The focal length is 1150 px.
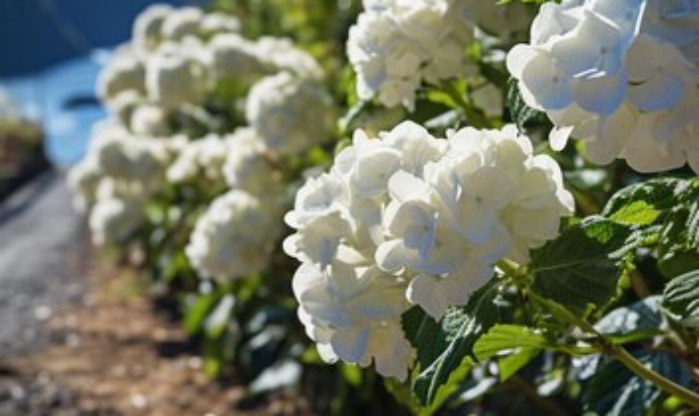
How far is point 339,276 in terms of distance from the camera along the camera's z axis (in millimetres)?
1204

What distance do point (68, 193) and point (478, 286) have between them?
2250 cm

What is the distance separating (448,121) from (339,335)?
69cm

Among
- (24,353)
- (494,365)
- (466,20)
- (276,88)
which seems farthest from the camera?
(24,353)

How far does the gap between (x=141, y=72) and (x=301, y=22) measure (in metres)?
1.03

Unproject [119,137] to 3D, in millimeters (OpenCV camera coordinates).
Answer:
(-944, -290, 4733)

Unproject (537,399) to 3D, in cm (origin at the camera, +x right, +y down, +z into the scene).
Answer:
(32, 33, 199)

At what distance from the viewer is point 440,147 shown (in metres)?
1.17

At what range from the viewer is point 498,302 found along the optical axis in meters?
1.17

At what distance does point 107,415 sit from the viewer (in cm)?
406

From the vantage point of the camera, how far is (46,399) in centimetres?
422

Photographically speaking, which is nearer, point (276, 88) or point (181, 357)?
point (276, 88)

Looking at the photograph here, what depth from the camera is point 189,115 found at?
4.54 meters

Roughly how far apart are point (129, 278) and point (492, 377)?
244 inches

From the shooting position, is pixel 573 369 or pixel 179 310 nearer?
pixel 573 369

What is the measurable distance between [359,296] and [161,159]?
3444 mm

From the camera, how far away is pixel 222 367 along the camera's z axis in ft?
14.8

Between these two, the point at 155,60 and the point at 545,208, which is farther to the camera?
the point at 155,60

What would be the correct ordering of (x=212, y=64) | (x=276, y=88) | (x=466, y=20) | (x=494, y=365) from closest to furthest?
1. (x=466, y=20)
2. (x=494, y=365)
3. (x=276, y=88)
4. (x=212, y=64)

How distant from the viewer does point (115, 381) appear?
4.61m

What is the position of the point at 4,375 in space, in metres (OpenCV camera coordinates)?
(-1.39, 0.67, 4.69)

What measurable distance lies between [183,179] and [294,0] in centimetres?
118

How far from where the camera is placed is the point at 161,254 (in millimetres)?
5055
